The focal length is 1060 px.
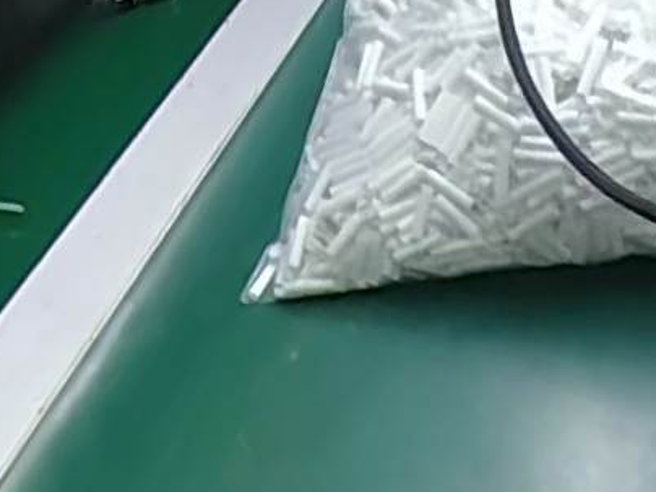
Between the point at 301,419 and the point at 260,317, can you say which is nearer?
the point at 301,419

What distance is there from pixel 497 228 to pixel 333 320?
0.081 m

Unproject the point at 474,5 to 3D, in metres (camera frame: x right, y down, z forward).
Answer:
(0.059, -0.097, 0.424)

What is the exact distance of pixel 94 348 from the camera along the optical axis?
0.452m

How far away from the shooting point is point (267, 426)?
0.416m

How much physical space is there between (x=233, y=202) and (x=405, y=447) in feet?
0.498

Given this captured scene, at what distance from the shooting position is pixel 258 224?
1.581ft

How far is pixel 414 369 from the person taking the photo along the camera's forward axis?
1.396 ft

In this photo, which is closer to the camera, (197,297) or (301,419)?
(301,419)

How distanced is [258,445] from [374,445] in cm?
4.4

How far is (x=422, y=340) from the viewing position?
43.5 cm

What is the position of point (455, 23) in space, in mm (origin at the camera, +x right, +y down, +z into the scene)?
(51, -90, 424)

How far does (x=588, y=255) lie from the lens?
428mm

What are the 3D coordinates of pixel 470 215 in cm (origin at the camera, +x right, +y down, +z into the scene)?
(5.7, -1.2, 42.1)

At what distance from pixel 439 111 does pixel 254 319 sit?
12.0 centimetres

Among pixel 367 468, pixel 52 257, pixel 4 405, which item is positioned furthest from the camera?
pixel 52 257

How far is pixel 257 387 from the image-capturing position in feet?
1.411

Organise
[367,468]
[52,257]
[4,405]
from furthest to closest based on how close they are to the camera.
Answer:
[52,257] → [4,405] → [367,468]

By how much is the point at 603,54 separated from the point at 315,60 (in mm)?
153

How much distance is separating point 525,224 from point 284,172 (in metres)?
0.120

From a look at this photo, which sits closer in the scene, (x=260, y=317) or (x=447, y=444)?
(x=447, y=444)

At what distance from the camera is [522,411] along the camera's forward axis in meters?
0.407

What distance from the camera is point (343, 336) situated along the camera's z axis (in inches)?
17.34
